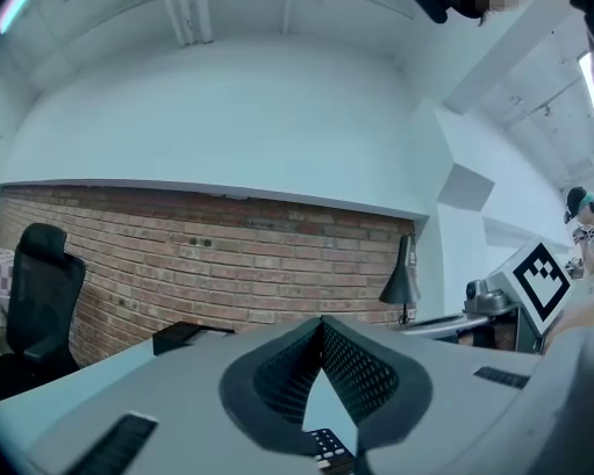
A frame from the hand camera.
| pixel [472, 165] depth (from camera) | 57.4 centimeters. |
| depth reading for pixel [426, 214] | 72.7 centimeters. |
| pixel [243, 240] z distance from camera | 77.6 centimeters. |
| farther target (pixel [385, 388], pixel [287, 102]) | Pixel [287, 102]. |
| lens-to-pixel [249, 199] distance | 81.4 centimeters. |
